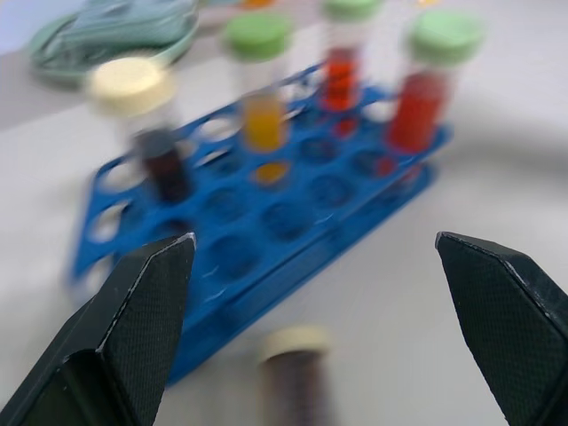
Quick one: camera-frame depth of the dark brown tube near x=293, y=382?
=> Approx. 0.160 m
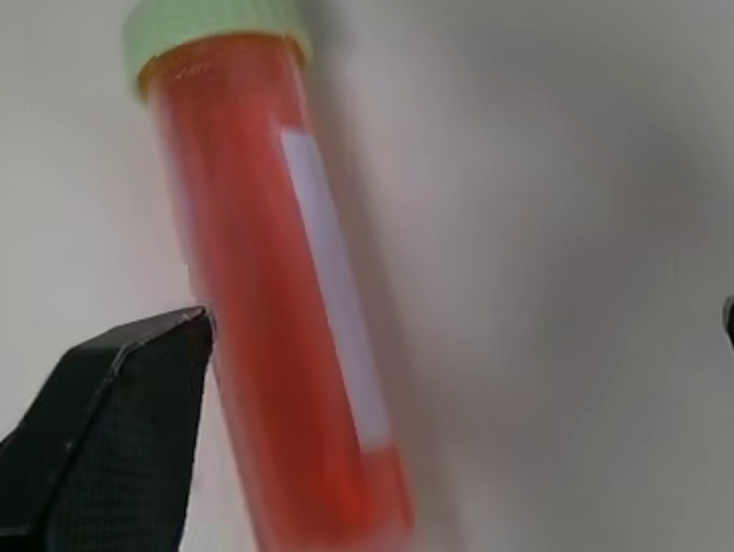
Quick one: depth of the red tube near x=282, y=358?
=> Approx. 0.143 m
